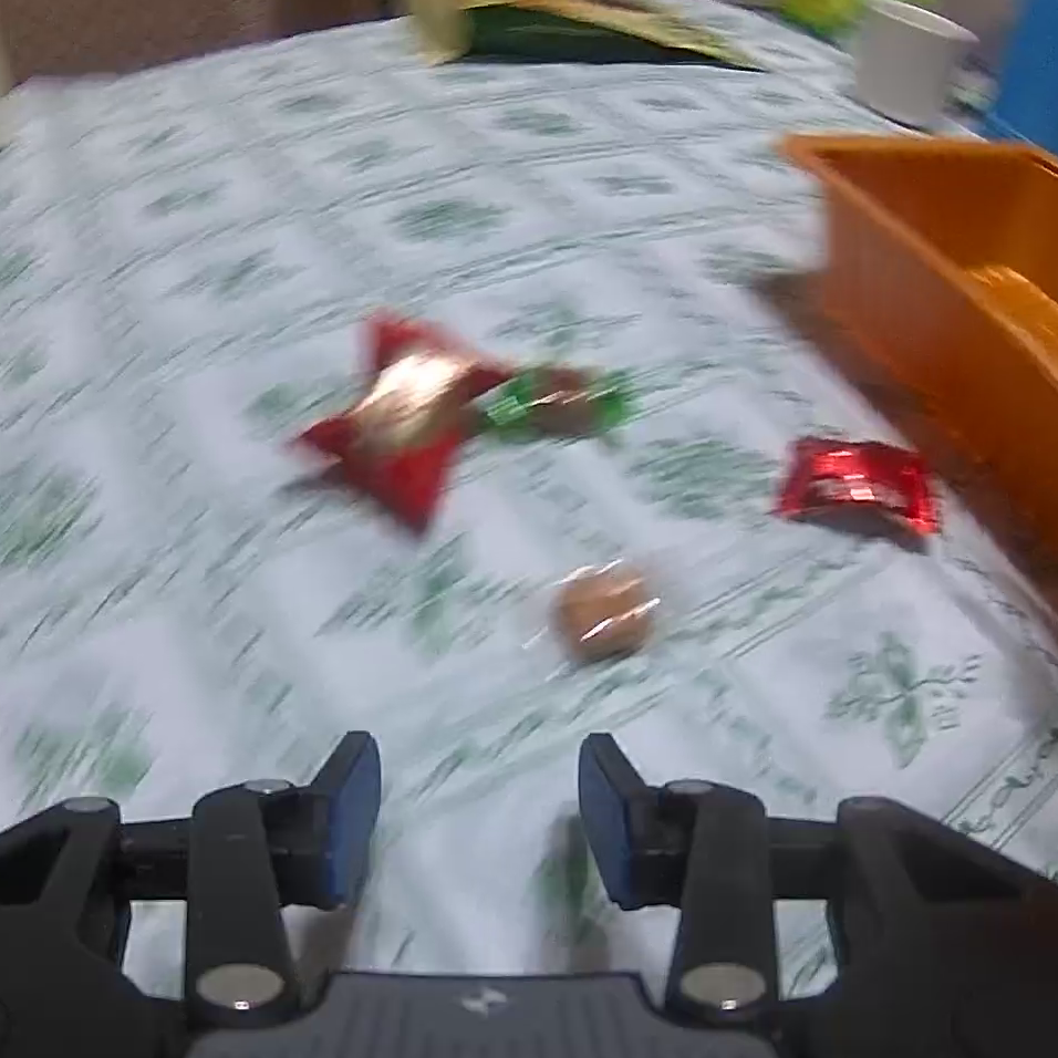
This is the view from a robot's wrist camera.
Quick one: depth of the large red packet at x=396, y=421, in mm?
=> 225 millimeters
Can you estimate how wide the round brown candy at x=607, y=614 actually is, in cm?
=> 2.9 centimeters
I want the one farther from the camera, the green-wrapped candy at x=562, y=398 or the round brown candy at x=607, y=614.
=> the green-wrapped candy
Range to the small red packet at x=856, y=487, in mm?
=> 233 millimeters
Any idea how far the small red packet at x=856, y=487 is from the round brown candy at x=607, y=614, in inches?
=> 3.7 inches
